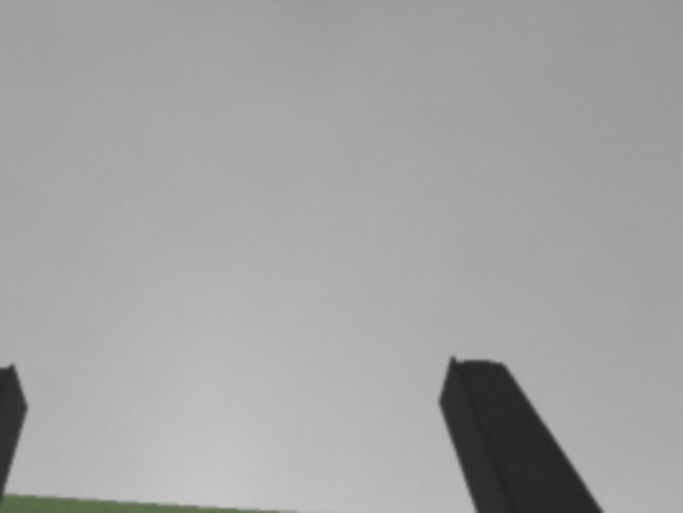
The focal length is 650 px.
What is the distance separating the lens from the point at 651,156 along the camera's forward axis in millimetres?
270

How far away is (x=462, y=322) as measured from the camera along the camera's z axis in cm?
33.0

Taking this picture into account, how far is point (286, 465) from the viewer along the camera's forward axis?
418 millimetres

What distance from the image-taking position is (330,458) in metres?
0.416
